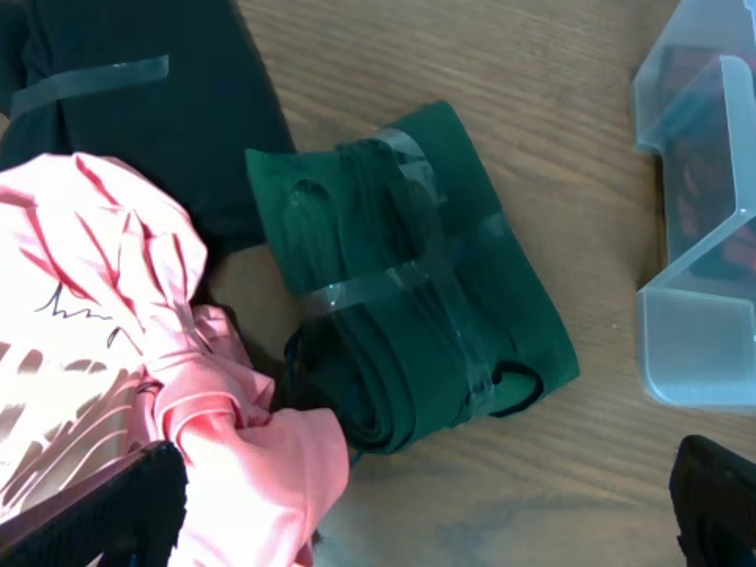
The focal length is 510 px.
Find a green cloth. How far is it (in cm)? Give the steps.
Pixel: (348, 221)
Endpoints: (370, 141), (444, 426)
Size in pixels = sqrt((444 - 370)**2 + (426 - 141)**2) = 294 px
Real size ~ 14.5 cm
Distance from the camera = focal length * real size / size in pixels = 510 * 14.5 / 294 = 25.2 cm
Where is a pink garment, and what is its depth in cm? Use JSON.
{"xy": [73, 367], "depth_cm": 22.2}
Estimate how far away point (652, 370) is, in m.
0.294
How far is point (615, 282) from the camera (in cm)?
31.8
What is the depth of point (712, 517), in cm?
8.3
